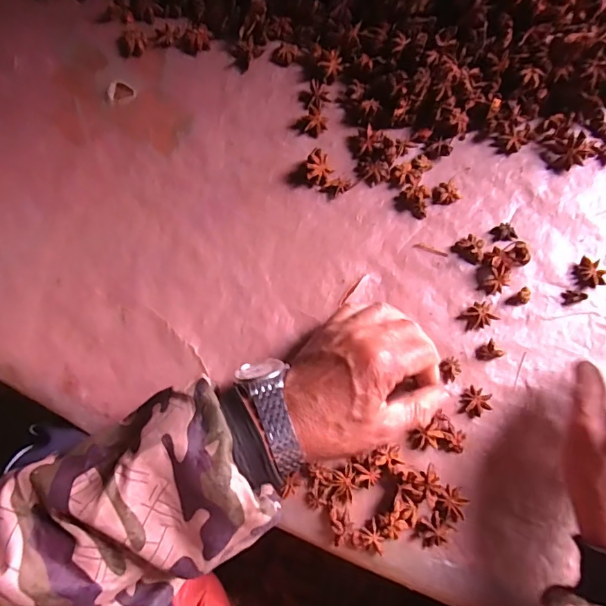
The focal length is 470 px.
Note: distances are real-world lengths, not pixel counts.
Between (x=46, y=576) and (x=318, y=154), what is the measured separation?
364 mm

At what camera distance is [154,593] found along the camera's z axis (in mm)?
331

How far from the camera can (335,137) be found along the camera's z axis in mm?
449

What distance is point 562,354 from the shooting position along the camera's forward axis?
0.403 metres

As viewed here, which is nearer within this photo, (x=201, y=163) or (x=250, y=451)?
(x=250, y=451)

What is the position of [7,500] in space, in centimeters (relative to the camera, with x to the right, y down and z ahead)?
(-18.0, 12.0, 28.4)

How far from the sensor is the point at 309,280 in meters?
0.412

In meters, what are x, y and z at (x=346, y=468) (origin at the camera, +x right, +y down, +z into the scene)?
(0.034, 0.128, 0.365)

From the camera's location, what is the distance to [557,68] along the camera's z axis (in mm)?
441

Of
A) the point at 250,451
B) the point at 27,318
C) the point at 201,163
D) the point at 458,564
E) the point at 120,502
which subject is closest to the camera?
the point at 120,502

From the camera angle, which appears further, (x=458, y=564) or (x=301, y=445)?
(x=458, y=564)

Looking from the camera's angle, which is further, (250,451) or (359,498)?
(359,498)

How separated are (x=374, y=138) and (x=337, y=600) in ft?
1.622

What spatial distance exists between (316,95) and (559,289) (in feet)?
0.928

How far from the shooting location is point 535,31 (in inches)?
16.90

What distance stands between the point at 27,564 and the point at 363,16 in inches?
20.11

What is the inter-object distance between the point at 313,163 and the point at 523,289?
0.692ft

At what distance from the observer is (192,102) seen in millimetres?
453

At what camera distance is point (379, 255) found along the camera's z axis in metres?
0.422

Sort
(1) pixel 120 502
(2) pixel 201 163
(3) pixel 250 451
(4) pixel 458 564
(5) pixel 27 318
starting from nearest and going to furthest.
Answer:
(1) pixel 120 502, (3) pixel 250 451, (4) pixel 458 564, (5) pixel 27 318, (2) pixel 201 163

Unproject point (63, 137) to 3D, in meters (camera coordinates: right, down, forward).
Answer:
(-0.227, -0.157, 0.445)

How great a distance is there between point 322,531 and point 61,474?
19.0 cm

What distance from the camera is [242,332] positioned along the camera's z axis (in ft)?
1.299
